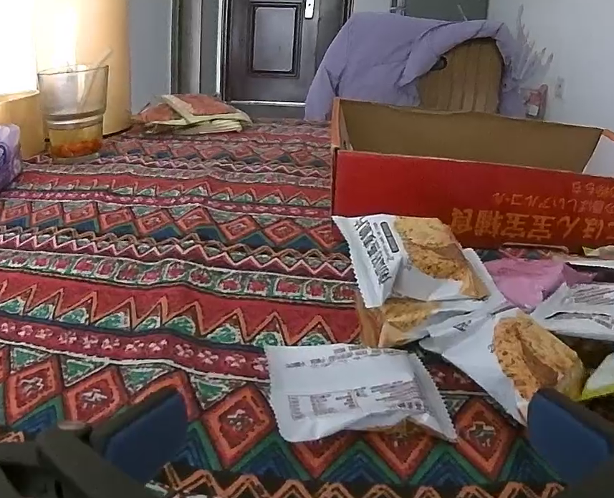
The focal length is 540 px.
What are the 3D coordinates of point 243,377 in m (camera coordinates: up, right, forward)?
(-0.063, -0.031, 0.257)

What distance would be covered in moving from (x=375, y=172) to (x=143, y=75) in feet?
9.535

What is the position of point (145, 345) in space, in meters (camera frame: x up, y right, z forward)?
(-0.050, -0.086, 0.272)

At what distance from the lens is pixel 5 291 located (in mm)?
317

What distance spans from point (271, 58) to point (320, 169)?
176.31 inches

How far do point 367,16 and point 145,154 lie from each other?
3.030 feet

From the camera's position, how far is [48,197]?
477mm

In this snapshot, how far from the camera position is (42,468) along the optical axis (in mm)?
80

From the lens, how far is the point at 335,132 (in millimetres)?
418

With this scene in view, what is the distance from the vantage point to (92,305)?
311 millimetres

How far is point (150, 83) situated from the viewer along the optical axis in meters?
3.060

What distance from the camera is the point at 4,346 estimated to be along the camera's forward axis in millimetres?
265

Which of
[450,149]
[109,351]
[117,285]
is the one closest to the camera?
[109,351]

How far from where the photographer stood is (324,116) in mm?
1356

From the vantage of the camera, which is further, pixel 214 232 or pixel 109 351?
pixel 214 232

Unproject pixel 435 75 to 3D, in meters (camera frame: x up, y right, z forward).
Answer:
(0.446, 0.323, 1.292)

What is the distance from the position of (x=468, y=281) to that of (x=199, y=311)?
6.06 inches

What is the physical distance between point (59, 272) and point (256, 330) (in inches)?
6.04

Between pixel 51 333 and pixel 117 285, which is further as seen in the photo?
pixel 117 285

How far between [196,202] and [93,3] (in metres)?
0.375

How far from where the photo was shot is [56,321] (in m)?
0.292

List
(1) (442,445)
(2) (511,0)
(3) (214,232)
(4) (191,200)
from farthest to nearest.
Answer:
(2) (511,0)
(4) (191,200)
(3) (214,232)
(1) (442,445)
